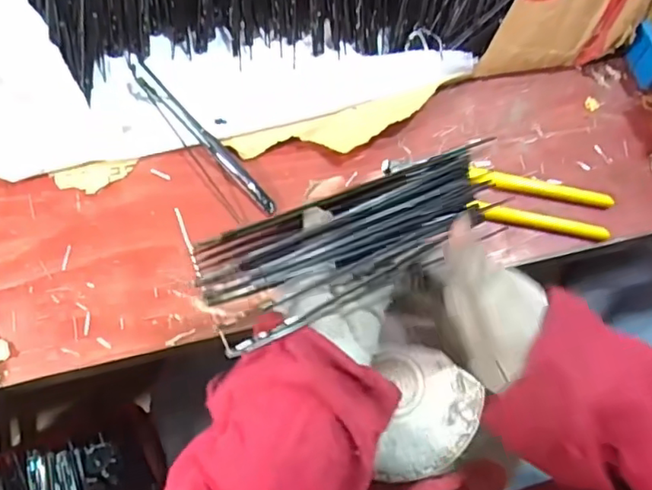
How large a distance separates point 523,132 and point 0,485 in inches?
27.46

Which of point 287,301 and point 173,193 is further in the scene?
point 173,193

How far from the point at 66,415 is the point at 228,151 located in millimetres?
872

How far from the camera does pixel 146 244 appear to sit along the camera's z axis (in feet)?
1.725

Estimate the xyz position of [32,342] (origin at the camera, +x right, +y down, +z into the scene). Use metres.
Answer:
(-0.248, 0.083, 0.505)

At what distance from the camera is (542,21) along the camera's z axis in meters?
0.499

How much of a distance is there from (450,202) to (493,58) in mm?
211

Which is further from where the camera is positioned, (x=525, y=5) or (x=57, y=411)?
(x=57, y=411)

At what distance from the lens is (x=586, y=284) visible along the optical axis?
2.845 feet

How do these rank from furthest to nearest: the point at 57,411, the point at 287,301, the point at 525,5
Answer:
the point at 57,411 > the point at 525,5 > the point at 287,301

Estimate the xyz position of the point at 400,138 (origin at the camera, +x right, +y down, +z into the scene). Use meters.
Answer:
(0.069, -0.098, 0.547)

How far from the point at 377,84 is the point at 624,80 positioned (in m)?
0.229

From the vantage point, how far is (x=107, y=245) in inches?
20.83

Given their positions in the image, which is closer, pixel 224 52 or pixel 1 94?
pixel 1 94

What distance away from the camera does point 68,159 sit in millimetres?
549

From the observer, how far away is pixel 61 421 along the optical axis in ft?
3.854

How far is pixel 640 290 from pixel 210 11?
21.24 inches

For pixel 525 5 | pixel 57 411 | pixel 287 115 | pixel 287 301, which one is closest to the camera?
pixel 287 301

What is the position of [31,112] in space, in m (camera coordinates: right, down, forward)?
(-0.253, -0.114, 0.518)

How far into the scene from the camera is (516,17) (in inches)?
19.76

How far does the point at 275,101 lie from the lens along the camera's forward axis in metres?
0.554

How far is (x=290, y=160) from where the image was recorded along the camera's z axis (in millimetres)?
540

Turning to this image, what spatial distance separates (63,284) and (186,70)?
230 millimetres
